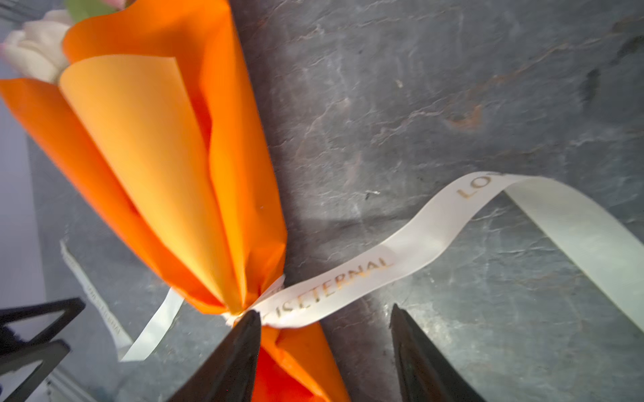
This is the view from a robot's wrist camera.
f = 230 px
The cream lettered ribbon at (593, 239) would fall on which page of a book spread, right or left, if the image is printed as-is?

right

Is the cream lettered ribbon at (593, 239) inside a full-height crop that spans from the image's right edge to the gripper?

yes

